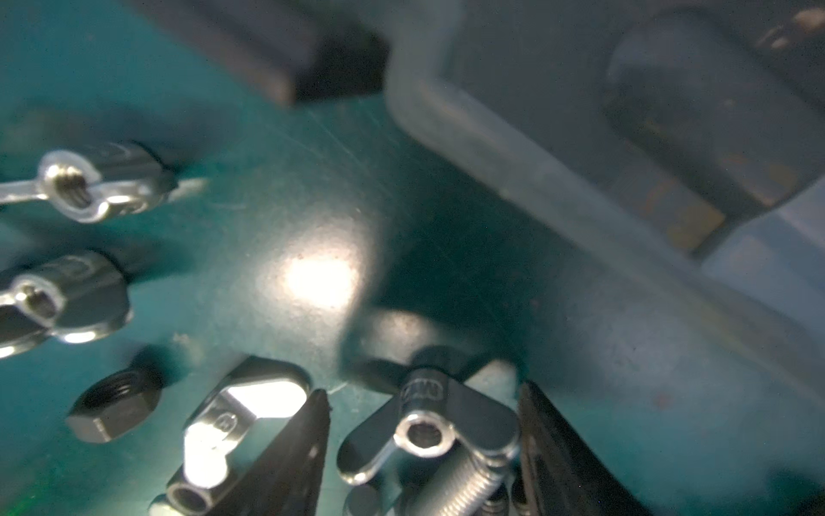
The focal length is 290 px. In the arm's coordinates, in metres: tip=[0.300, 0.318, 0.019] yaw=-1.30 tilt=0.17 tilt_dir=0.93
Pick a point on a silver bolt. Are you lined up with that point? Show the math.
Silver bolt: at (460, 491)
Where the gripper would land: (412, 413)
Error right in the picture ≈ 0.016 m
Error up in the picture ≈ -0.020 m
Picture right, in the arm's axes = (cos(yaw), sin(yaw)) = (cos(-1.30), sin(-1.30)) = (0.267, -0.964)
Picture up, in the arm's axes = (-sin(yaw), cos(yaw)) = (0.964, 0.267)
Move = error right × picture right + error up × picture up = 0.016 × (0.267, -0.964) + (-0.020) × (0.964, 0.267) = (-0.015, -0.021) m
Goal = tip + move = (0.300, 0.318) + (-0.015, -0.021) = (0.285, 0.297) m
Length of the move = √((-0.015)² + (-0.021)²) = 0.026 m
Lined up (within 0.02 m)? 0.026 ≥ 0.02, so no
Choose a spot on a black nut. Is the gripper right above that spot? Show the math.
Black nut: at (113, 412)
Where the gripper would land: (412, 413)
Error right in the picture ≈ -0.104 m
Error up in the picture ≈ -0.003 m
Picture right, in the arm's axes = (cos(yaw), sin(yaw)) = (cos(-1.30), sin(-1.30)) = (0.267, -0.964)
Picture up, in the arm's axes = (-sin(yaw), cos(yaw)) = (0.964, 0.267)
Move = error right × picture right + error up × picture up = -0.104 × (0.267, -0.964) + (-0.003) × (0.964, 0.267) = (-0.031, 0.099) m
Goal = tip + move = (0.300, 0.318) + (-0.031, 0.099) = (0.269, 0.417) m
Length of the move = √((-0.031)² + 0.099²) = 0.104 m
Lined up (within 0.02 m)? 0.104 ≥ 0.02, so no
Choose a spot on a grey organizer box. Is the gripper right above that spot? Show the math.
Grey organizer box: at (580, 188)
Where the gripper would land: (412, 413)
Error right in the picture ≈ 0.042 m
Error up in the picture ≈ 0.068 m
Picture right, in the arm's axes = (cos(yaw), sin(yaw)) = (cos(-1.30), sin(-1.30)) = (0.267, -0.964)
Picture up, in the arm's axes = (-sin(yaw), cos(yaw)) = (0.964, 0.267)
Move = error right × picture right + error up × picture up = 0.042 × (0.267, -0.964) + 0.068 × (0.964, 0.267) = (0.077, -0.022) m
Goal = tip + move = (0.300, 0.318) + (0.077, -0.022) = (0.377, 0.296) m
Length of the move = √(0.077² + (-0.022)²) = 0.080 m
Lined up (within 0.02 m)? 0.080 ≥ 0.02, so no
